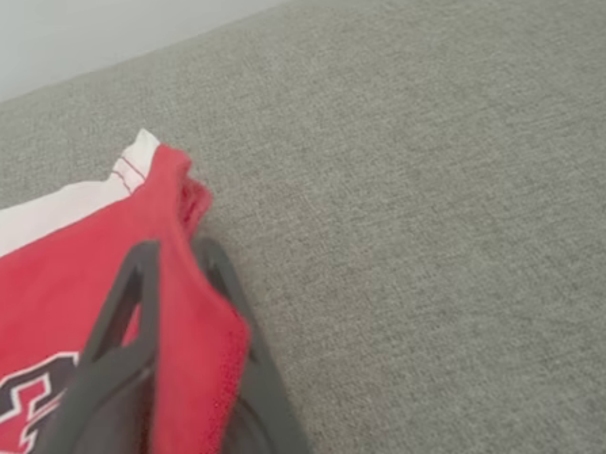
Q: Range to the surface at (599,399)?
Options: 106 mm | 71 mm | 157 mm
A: 157 mm
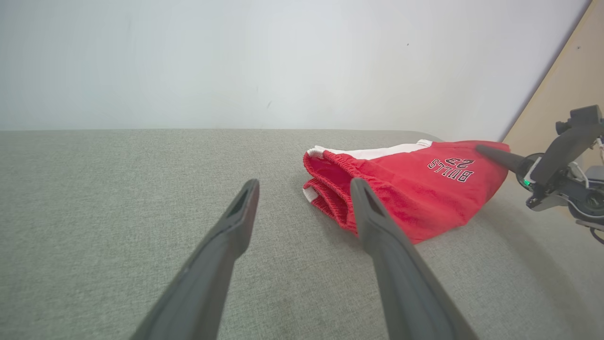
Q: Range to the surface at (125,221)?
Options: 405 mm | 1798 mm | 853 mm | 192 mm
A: 192 mm
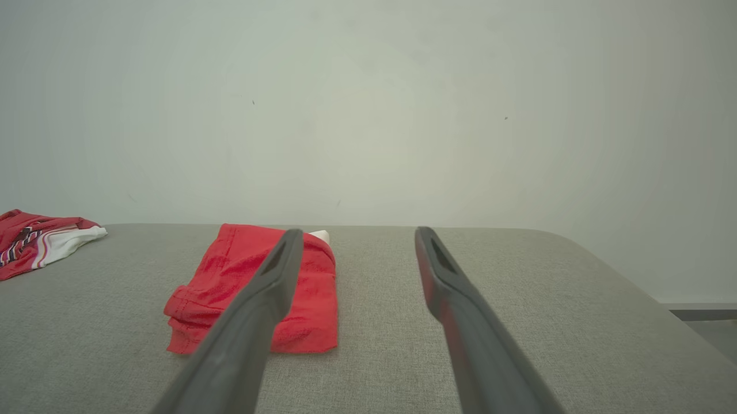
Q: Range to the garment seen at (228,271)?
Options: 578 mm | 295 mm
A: 295 mm
